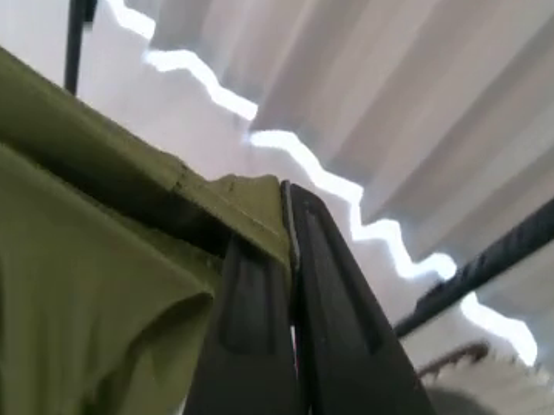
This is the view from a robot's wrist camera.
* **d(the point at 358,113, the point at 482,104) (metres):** 0.32
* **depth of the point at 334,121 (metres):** 1.41
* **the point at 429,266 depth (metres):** 1.44
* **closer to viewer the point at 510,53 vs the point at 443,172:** point at 510,53
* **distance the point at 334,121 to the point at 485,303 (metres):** 0.65
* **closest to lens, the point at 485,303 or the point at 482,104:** point at 482,104
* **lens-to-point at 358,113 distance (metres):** 1.35
